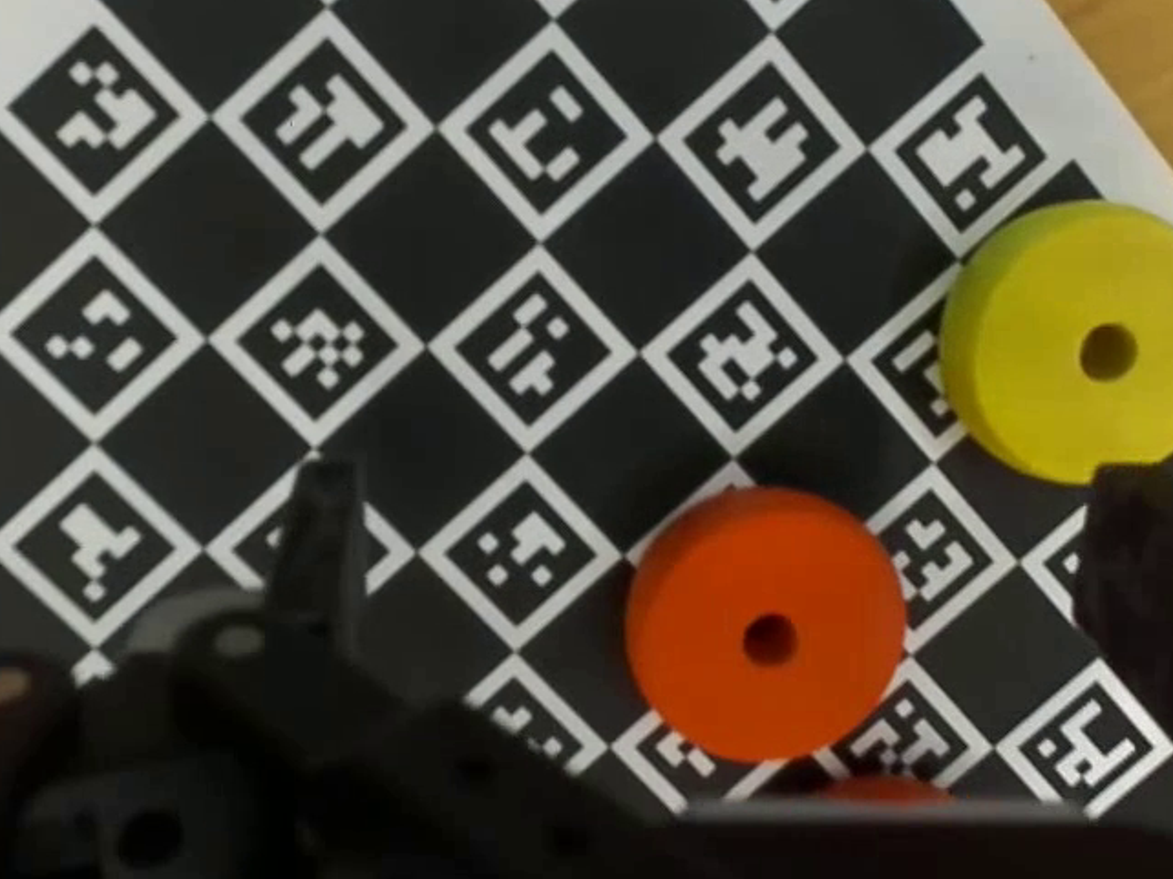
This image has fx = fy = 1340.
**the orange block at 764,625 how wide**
About 37 millimeters.

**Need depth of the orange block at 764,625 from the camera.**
About 182 millimeters.

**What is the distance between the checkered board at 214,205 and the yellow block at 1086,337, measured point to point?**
About 116 millimeters.

